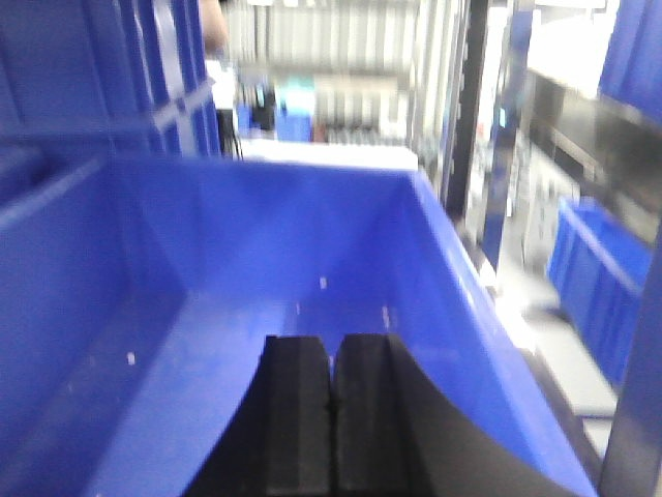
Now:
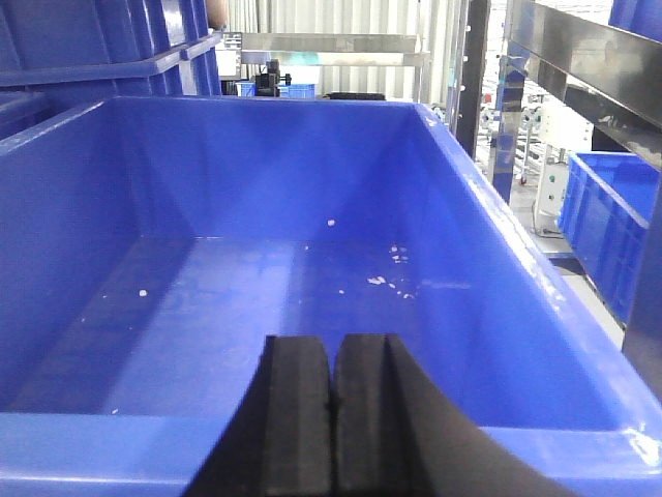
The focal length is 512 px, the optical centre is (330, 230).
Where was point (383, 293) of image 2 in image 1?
hidden
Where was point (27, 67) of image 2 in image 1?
[25, 123]
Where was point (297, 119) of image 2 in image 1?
[292, 183]
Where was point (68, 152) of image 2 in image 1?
[63, 219]
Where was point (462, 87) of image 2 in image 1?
[456, 139]
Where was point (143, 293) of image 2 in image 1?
[131, 358]
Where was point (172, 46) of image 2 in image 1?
[171, 100]
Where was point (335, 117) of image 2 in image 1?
[330, 182]
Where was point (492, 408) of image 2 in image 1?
out of view
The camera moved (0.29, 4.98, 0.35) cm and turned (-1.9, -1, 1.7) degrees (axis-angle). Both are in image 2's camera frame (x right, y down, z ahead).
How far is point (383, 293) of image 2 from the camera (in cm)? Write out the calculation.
In image 1: hidden, so can't triangulate
Depth ≈ 50.5 cm
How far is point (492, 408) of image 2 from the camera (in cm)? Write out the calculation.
In image 1: out of view, so can't triangulate
Depth ≈ 26.9 cm
